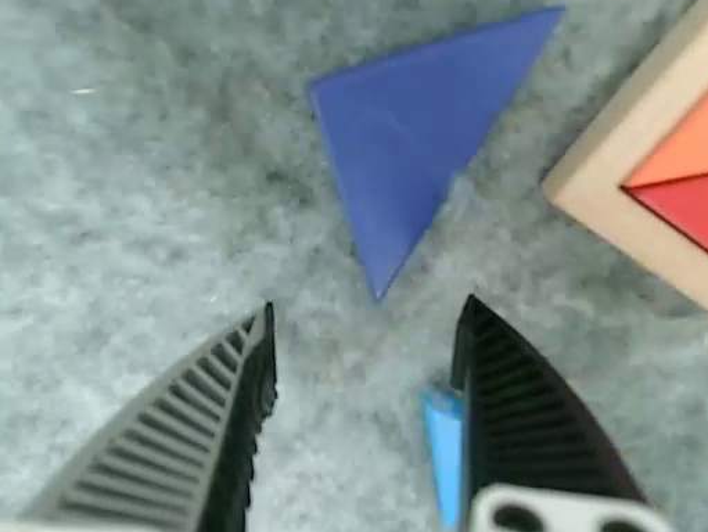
The dark blue triangle at (420, 121) sits 4.8 inches from the camera.
The spot at (561, 11) has a depth from the camera of 4.5 inches.
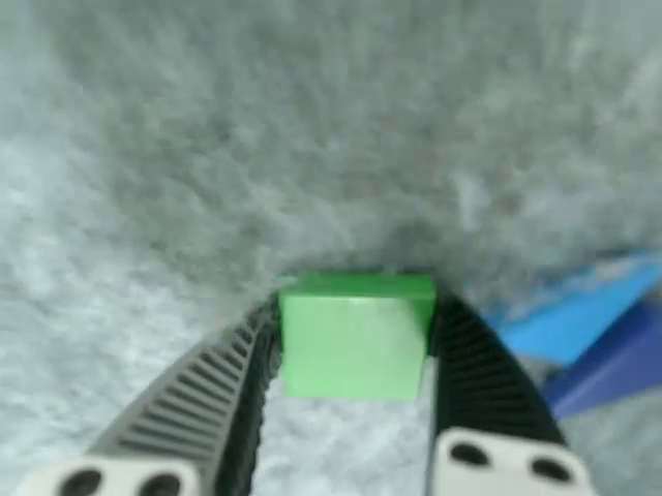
The spot at (628, 231) sits 4.2 inches from the camera.
The blue triangle at (565, 309) has a depth from the camera of 4.3 inches.
